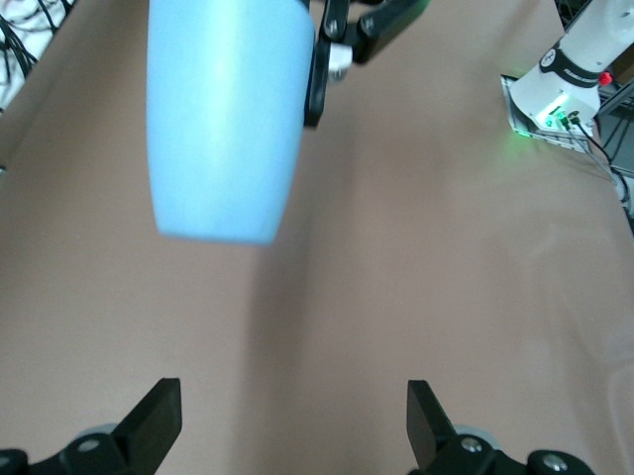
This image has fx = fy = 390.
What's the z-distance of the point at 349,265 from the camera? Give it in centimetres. 60.7
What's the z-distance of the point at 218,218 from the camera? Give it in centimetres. 17.8
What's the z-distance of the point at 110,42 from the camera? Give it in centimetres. 67.6
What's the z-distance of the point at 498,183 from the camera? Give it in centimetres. 78.4
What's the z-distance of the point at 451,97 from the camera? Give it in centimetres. 87.1
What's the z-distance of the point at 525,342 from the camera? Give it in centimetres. 63.2
